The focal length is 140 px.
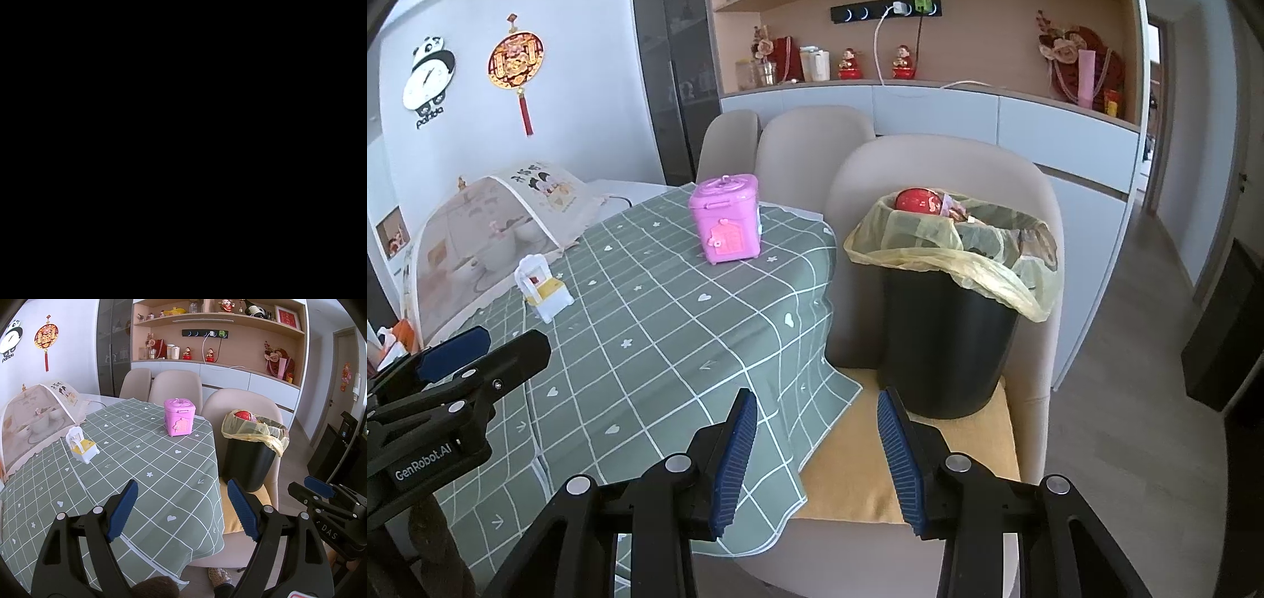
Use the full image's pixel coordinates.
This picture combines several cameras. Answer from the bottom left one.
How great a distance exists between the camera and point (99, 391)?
1887 mm

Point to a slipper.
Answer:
(219,575)

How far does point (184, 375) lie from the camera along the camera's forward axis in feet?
3.264

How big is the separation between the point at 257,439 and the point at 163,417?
1.112 feet

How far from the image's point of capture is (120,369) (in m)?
1.462

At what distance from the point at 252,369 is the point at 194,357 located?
597 millimetres

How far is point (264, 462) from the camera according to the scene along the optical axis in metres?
0.419

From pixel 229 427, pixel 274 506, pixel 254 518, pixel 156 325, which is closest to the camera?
pixel 254 518

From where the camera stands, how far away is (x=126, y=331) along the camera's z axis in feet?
3.731

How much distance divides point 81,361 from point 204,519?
7.631 ft

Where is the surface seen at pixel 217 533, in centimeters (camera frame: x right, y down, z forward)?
(7.7, 18.6, 25.4)

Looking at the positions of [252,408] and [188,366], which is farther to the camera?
[188,366]

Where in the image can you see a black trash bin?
(249,463)

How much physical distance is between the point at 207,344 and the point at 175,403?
119.7 centimetres

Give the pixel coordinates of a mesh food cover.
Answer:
[34,418]

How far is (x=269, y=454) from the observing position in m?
0.399

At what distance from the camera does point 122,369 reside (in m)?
1.459

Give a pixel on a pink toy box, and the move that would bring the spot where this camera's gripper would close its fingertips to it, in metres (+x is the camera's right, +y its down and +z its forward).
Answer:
[179,417], offset (-0.006, -0.111, 0.241)

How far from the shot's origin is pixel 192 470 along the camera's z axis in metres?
0.306

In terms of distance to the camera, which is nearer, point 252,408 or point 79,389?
point 252,408

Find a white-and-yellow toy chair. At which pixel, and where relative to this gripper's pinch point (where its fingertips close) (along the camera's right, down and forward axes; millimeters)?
(81, 447), offset (-243, -29, 146)

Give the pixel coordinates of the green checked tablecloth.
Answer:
(142, 464)

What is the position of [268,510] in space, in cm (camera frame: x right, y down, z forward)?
(5.2, 4.0, 6.7)
